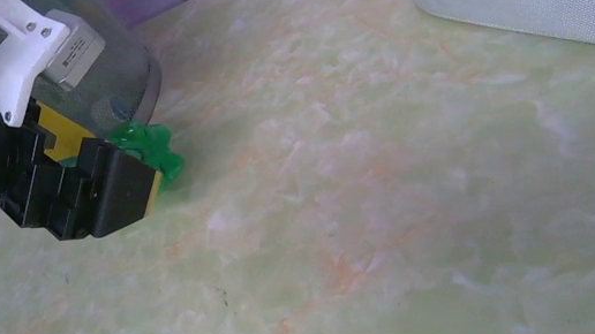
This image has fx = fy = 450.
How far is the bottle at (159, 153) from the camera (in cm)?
35.6
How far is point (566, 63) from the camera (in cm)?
25.5
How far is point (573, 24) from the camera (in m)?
0.247
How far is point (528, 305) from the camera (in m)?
0.212
